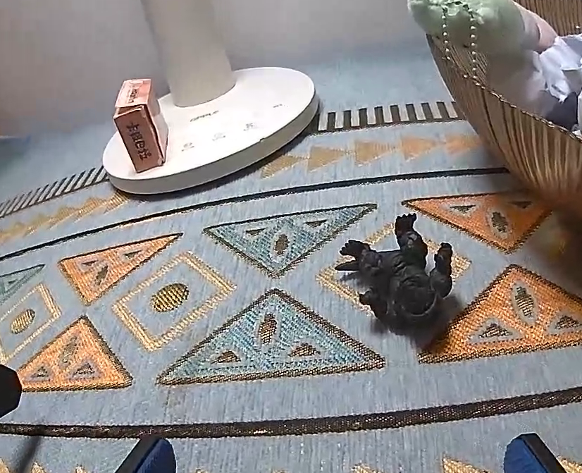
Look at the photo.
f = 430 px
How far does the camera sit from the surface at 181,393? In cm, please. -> Estimated at 15.1 centimeters.
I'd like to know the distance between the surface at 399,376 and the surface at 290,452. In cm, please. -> Close to 4.4 centimeters.
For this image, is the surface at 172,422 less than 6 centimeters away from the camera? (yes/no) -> No.
